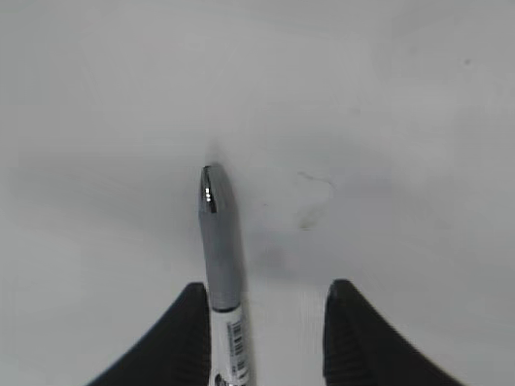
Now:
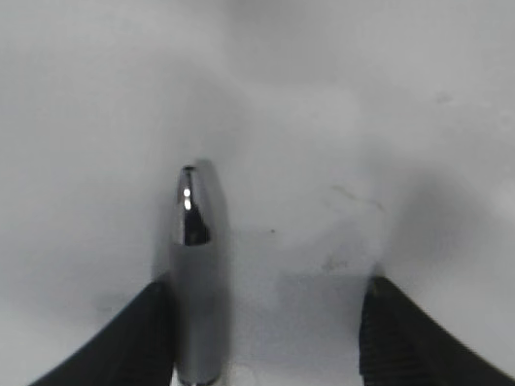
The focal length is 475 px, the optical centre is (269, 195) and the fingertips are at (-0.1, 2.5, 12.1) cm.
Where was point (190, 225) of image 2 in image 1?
[210, 205]
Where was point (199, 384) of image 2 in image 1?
[224, 309]
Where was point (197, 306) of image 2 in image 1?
[218, 252]
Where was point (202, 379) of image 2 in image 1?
[226, 306]
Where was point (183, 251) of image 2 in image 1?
[206, 216]
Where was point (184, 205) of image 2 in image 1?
[205, 198]
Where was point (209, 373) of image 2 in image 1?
[230, 302]
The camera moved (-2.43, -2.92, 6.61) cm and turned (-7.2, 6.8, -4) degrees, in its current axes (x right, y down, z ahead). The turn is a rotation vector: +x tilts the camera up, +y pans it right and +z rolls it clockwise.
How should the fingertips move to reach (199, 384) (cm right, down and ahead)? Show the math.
In image 1: (224, 309)
Lens distortion: small
With the camera's turn undone = (224, 309) rotated by (7.2, -6.8, 4) degrees = (162, 244)
Disparity in y = 244 - 384 = -140 px
Pixels from centre = 244 - 195 = 49 px
Depth = (focal length * move down - pixels from centre * move ahead) / disparity = (475 * (-2.92) - 49 * 6.61) / (-140) = (-1387 - 323.89) / (-140) = -1710.89 / (-140) = 12.2 cm
Right of the camera = (x - centre x) * depth / focal length = (199 - 269) * 12.2 / 475 = -1.8 cm
Down from the camera = (y - centre y) * depth / focal length = (384 - 195) * 12.2 / 475 = 4.9 cm
Offset = (right, down, depth) - fingertips = (-1.8, 4.9, 12.2) - (-0.1, 2.5, 12.1) = (-1.7, 2.4, 0.1) cm
If I closed now, would that point be between the fingertips? no
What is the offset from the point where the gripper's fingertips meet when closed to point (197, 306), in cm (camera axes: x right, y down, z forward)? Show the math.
In image 1: (218, 252)
Lens distortion: small
With the camera's turn undone = (218, 252) rotated by (7.2, -6.8, 4) degrees = (159, 187)
Disparity in y = 187 - 306 = -119 px
Pixels from centre = 187 - 195 = -8 px
Depth = (focal length * move down - pixels from centre * move ahead) / disparity = (475 * (-2.92) - (-8) * 6.61) / (-119) = (-1387 - (-52.88)) / (-119) = -1334.12 / (-119) = 11.2 cm
Right of the camera = (x - centre x) * depth / focal length = (197 - 269) * 11.2 / 475 = -1.7 cm
Down from the camera = (y - centre y) * depth / focal length = (306 - 195) * 11.2 / 475 = 2.6 cm
Offset = (right, down, depth) - fingertips = (-1.7, 2.6, 11.2) - (-0.1, 2.5, 12.1) = (-1.6, 0.1, -0.9) cm
If I closed now, would that point be between the fingertips? yes
